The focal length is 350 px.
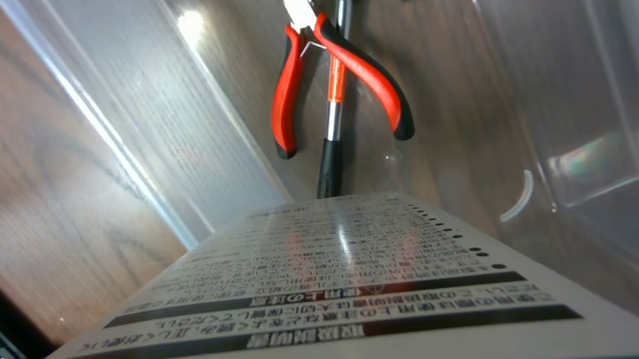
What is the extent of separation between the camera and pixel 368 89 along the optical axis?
21.9 cm

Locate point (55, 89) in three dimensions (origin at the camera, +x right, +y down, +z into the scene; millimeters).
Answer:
(-189, -65, 239)

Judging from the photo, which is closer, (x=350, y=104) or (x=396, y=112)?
(x=396, y=112)

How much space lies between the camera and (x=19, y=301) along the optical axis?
0.323 meters

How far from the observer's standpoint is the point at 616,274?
24.9 cm

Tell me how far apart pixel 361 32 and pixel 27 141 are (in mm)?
263

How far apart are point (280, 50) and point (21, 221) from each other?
0.886 ft

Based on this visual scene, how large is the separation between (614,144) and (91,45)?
0.342m

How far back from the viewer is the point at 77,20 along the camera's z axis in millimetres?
220

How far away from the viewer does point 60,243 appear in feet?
0.956

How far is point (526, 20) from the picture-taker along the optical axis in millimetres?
197

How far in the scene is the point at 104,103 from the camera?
0.239 meters

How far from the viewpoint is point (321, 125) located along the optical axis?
231mm

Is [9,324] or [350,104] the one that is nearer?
[350,104]

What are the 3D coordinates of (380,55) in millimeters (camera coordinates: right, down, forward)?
(37, -76, 211)

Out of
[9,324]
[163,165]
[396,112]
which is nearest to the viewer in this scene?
[396,112]

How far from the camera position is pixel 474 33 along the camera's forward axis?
20.1 cm

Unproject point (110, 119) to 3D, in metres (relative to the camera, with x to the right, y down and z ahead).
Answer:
(-0.151, -0.044, 0.243)

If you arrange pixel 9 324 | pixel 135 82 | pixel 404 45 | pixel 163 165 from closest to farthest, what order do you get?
1. pixel 404 45
2. pixel 135 82
3. pixel 163 165
4. pixel 9 324

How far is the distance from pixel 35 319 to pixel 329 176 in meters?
0.336

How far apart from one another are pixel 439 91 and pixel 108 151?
23.9 cm

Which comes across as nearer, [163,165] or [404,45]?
[404,45]

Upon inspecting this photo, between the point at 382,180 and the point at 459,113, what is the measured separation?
0.214 feet
